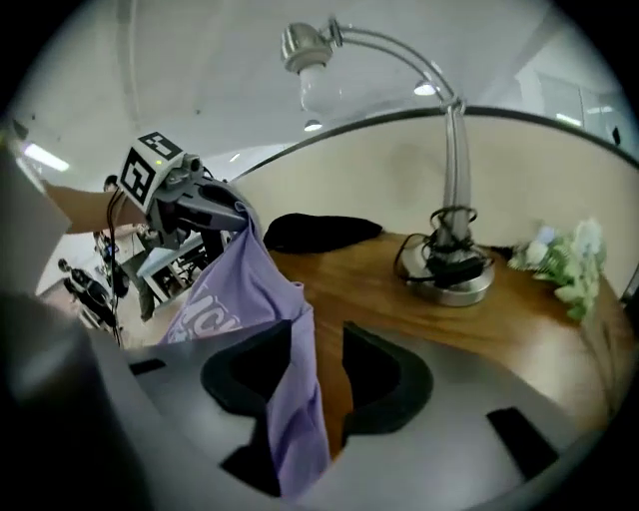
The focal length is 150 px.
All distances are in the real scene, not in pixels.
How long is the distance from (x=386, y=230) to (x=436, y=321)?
250 mm

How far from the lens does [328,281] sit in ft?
0.865

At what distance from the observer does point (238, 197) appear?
20.7 cm

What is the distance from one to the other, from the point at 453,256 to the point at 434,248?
3.5 cm

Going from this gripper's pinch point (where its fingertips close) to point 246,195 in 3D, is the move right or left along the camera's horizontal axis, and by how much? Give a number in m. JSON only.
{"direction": "left", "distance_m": 0.378}

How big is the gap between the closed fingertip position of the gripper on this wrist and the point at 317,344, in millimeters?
88

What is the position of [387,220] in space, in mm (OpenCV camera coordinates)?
(166, -72, 341)

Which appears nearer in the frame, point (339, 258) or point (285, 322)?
point (285, 322)

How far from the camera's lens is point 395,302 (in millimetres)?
191

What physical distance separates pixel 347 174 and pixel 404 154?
0.141 m

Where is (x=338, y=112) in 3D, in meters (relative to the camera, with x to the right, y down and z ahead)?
(0.587, -4.052, 3.488)

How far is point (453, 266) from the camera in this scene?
0.473ft

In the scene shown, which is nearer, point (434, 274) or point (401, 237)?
point (434, 274)

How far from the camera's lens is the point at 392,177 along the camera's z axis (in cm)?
28.5

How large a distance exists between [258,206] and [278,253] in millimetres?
411

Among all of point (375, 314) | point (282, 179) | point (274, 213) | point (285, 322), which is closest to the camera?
point (285, 322)

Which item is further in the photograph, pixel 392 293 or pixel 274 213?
pixel 274 213

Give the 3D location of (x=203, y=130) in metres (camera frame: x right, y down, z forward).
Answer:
(-2.656, -2.748, 2.372)

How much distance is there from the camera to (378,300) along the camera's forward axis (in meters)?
0.202

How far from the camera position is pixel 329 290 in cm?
24.5

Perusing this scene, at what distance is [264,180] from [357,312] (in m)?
0.597

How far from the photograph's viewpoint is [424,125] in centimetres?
19.4

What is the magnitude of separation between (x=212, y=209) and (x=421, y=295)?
0.300 m

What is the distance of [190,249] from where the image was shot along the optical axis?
95.1 centimetres

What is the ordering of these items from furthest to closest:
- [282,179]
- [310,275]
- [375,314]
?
[282,179] > [310,275] > [375,314]

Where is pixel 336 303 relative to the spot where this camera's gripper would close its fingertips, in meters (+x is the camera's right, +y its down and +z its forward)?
(0.034, 0.028, 0.111)

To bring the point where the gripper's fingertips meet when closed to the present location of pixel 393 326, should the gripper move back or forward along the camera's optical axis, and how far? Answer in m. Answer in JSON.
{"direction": "forward", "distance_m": 0.056}
